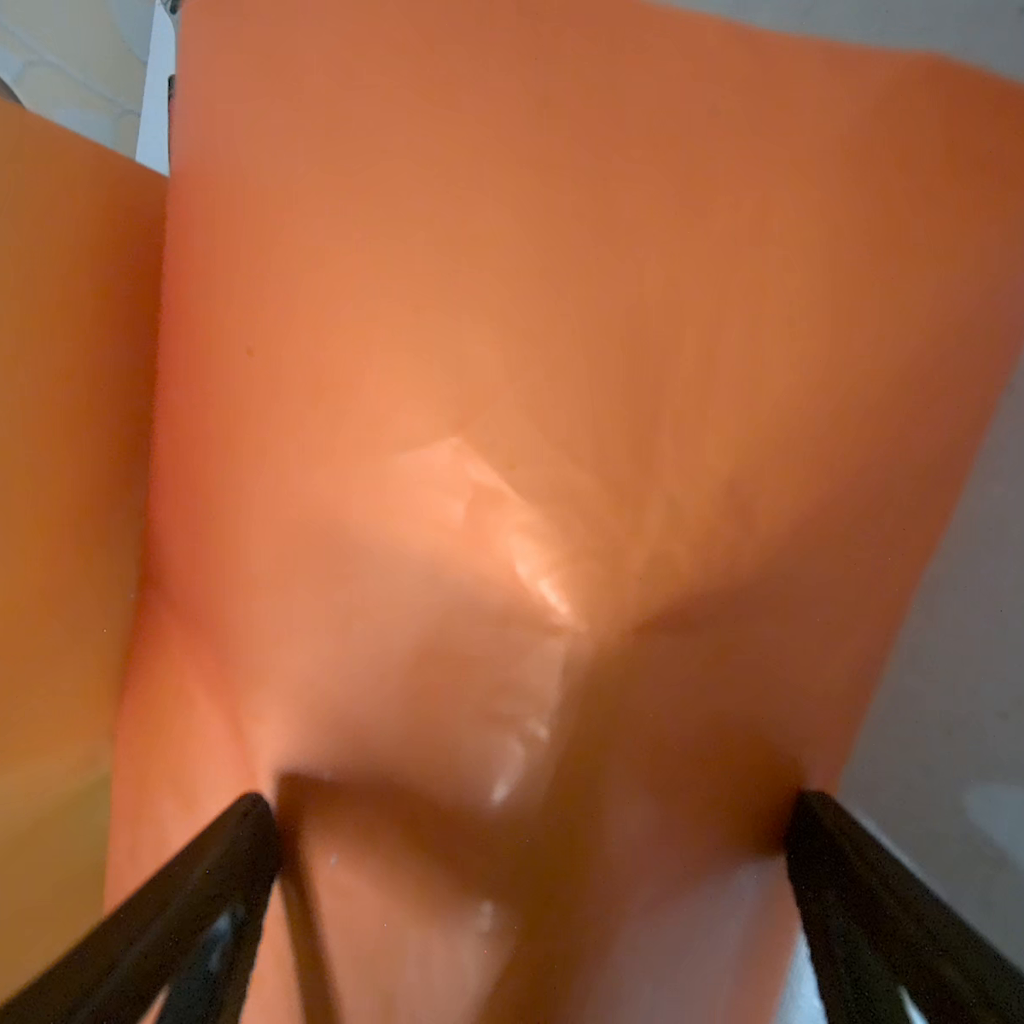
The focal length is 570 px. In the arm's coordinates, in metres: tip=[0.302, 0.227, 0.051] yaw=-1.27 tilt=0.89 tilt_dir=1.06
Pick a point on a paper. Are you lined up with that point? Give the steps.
Paper: at (583, 355)
Spot straight below the gripper: (659, 757)
Error right in the image ~ 0.029 m, ignoring height (the point only appears left of the landing spot because of the viewpoint)
Error up in the image ~ 0.061 m
Image right, in the arm's axes = (cos(yaw), sin(yaw)) = (cos(-1.27), sin(-1.27)) = (0.296, -0.955)
Image up, in the arm's axes = (-sin(yaw), cos(yaw)) = (0.955, 0.296)
Move = error right * image right + error up * image up = 0.029 * (0.296, -0.955) + 0.061 * (0.955, 0.296) = (0.067, -0.010) m
Target = tip + move = (0.302, 0.227) + (0.067, -0.010) = (0.369, 0.217) m
Length of the move = sqrt(0.067**2 + (-0.010)**2) = 0.068 m
Lined up (within 0.02 m)? 0.068 >= 0.02, so no
